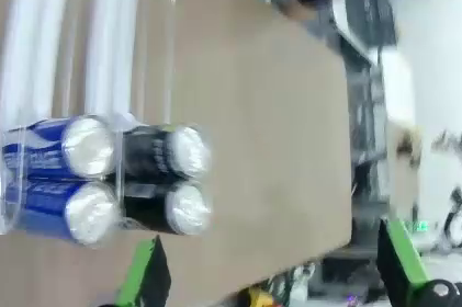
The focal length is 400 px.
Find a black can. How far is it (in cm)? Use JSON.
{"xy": [162, 154], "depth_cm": 37.7}
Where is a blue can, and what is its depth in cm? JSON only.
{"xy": [77, 212], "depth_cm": 27.7}
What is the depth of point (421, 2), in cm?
446.2
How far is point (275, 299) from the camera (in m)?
0.998
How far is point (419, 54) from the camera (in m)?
4.407
